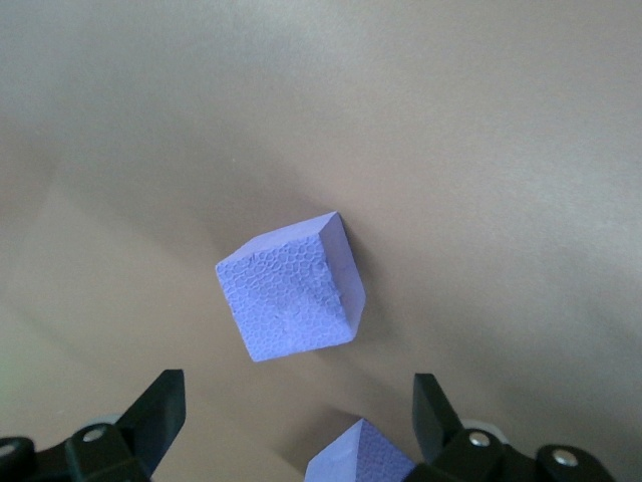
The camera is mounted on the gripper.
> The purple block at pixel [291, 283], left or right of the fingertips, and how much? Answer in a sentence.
The left/right displacement of the purple block at pixel [291, 283] relative to the tool tip is 0.6 centimeters left.
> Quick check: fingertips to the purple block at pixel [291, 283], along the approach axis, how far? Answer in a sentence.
Along the tool axis, the purple block at pixel [291, 283] sits beyond the tool tip by 3.3 centimeters.
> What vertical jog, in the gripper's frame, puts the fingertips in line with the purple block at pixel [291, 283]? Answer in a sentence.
The up/down offset of the purple block at pixel [291, 283] from the tool axis, in the end effector's frame, is 4.0 centimeters up.
